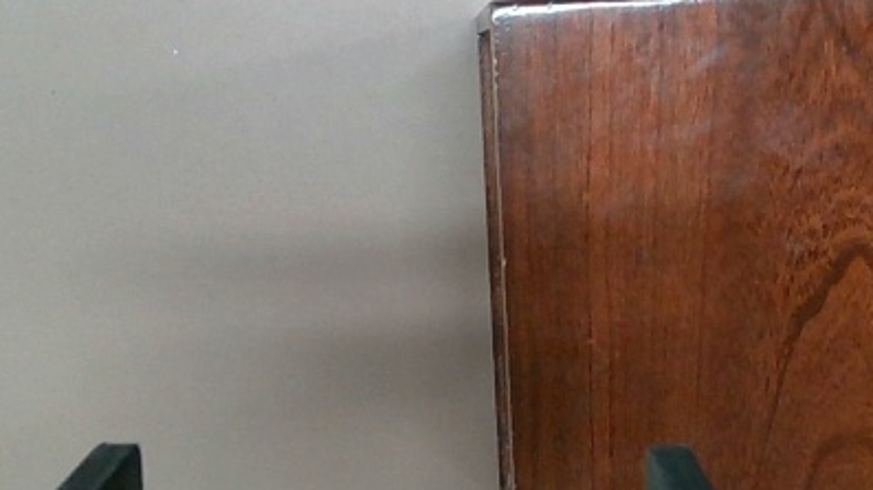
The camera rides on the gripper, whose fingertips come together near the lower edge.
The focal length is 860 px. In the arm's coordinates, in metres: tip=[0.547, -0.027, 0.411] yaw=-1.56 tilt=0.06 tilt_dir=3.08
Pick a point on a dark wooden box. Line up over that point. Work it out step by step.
Dark wooden box: pixel (781, 297)
Spot straight below the gripper: (436, 154)
Offset right in the image ~ 0.156 m
Offset up in the image ~ -0.036 m
Image right, in the arm's axes = (cos(yaw), sin(yaw)) = (cos(-1.56), sin(-1.56)) = (0.011, -1.000)
Image up, in the arm's axes = (-sin(yaw), cos(yaw)) = (1.000, 0.011)
Move = offset right * image right + offset up * image up = 0.156 * (0.011, -1.000) + (-0.036) * (1.000, 0.011) = (-0.034, -0.156) m
New position = tip + move = (0.547, -0.027) + (-0.034, -0.156) = (0.513, -0.183) m
Length of the move = sqrt((-0.034)**2 + (-0.156)**2) = 0.160 m
Already lined up (within 0.02 m)? 0.160 >= 0.02, so no
